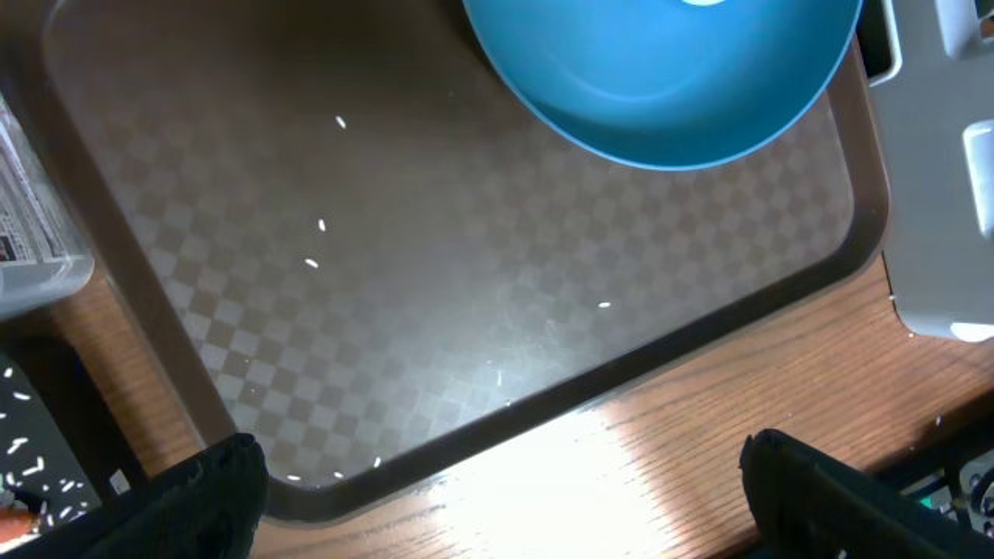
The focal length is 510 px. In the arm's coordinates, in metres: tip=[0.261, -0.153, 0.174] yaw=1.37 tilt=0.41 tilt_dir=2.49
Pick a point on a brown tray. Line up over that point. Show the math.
Brown tray: pixel (406, 277)
Spot straight below the gripper: (436, 312)
Gap right in the picture ≈ -0.016 m
Gap up in the picture ≈ 0.019 m
Picture right, in the arm's axes = (cos(yaw), sin(yaw)) = (cos(1.37), sin(1.37)) = (0.199, 0.980)
Picture up, in the arm's axes = (-sin(yaw), cos(yaw)) = (-0.980, 0.199)
Move = gap right × picture right + gap up × picture up = -0.016 × (0.199, 0.980) + 0.019 × (-0.980, 0.199) = (-0.022, -0.012) m
New position = tip + move = (0.261, -0.153) + (-0.022, -0.012) = (0.239, -0.165) m
Distance to move = √((-0.022)² + (-0.012)²) = 0.025 m
Lined up already (within 0.02 m)? 0.025 ≥ 0.02, so no
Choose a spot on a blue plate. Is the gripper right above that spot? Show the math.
Blue plate: pixel (671, 83)
Spot straight below the gripper: (436, 312)
Gap right in the picture ≈ 0.130 m
Gap up in the picture ≈ 0.128 m
Picture right, in the arm's axes = (cos(yaw), sin(yaw)) = (cos(1.37), sin(1.37)) = (0.199, 0.980)
Picture up, in the arm's axes = (-sin(yaw), cos(yaw)) = (-0.980, 0.199)
Move = gap right × picture right + gap up × picture up = 0.130 × (0.199, 0.980) + 0.128 × (-0.980, 0.199) = (-0.100, 0.153) m
New position = tip + move = (0.261, -0.153) + (-0.100, 0.153) = (0.161, 0.000) m
Distance to move = √((-0.100)² + 0.153²) = 0.183 m
Lined up (within 0.02 m)? 0.183 ≥ 0.02, so no
